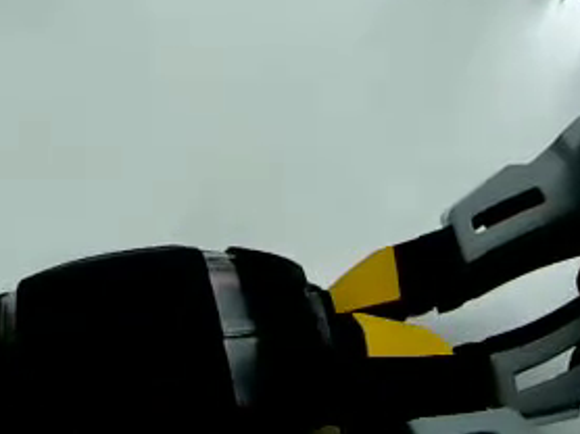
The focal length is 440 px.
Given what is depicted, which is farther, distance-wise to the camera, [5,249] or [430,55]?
[430,55]

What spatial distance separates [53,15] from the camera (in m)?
0.224

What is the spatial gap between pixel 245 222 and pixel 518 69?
43.2 centimetres

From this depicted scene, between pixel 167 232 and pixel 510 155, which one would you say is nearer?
pixel 167 232

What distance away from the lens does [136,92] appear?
21.6cm

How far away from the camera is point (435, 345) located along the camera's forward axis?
10.1 centimetres

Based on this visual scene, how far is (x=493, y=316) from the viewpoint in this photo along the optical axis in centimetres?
22.7

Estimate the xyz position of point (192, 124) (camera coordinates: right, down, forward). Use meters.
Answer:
(-0.050, -0.047, 0.219)

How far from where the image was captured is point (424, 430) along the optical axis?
71 millimetres

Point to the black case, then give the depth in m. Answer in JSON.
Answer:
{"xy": [155, 374], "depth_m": 0.068}

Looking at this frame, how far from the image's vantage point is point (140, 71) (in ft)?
0.741

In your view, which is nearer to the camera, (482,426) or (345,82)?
(482,426)

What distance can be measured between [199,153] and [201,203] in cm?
2.9

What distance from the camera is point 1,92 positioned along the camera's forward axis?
18.0 cm

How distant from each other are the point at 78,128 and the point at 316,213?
12.3 cm

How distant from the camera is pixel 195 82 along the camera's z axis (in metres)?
0.237

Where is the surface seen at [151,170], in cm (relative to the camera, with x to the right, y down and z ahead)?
(-6.3, -2.1, 19.3)

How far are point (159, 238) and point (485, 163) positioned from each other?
24.1 centimetres
